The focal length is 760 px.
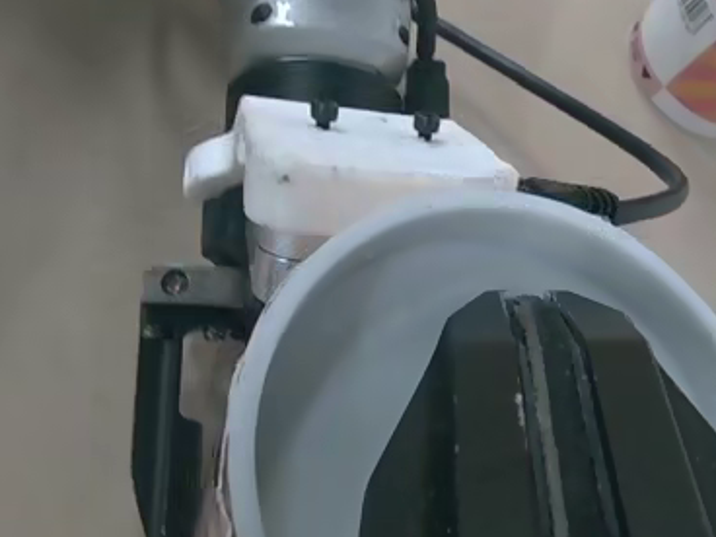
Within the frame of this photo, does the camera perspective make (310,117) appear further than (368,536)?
Yes

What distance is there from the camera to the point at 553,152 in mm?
273

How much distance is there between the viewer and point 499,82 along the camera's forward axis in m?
0.28

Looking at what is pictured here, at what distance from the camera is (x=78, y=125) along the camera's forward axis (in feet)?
0.77

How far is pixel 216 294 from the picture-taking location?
6.99 inches

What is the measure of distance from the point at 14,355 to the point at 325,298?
14.0 cm

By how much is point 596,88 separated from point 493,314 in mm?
235

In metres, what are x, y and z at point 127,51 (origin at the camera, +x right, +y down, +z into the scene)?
(-0.070, -0.067, 0.244)

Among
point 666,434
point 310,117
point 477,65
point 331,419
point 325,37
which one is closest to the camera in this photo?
point 666,434

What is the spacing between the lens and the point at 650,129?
0.29 meters

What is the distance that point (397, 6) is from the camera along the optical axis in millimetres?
204

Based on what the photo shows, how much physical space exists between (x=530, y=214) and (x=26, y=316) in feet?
0.53

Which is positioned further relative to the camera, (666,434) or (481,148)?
(481,148)

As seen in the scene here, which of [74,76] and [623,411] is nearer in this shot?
[623,411]

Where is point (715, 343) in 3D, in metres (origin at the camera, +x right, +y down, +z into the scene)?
(0.049, 0.010, 0.098)

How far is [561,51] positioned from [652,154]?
97mm

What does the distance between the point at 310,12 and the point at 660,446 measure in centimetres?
16.1

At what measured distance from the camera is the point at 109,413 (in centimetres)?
20.8

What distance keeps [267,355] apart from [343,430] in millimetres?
14

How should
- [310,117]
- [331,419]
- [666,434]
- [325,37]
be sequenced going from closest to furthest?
[666,434], [331,419], [310,117], [325,37]

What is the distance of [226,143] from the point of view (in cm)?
17.4

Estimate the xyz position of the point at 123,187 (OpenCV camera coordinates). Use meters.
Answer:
(-0.067, -0.024, 0.230)

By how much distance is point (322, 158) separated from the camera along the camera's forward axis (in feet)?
0.46
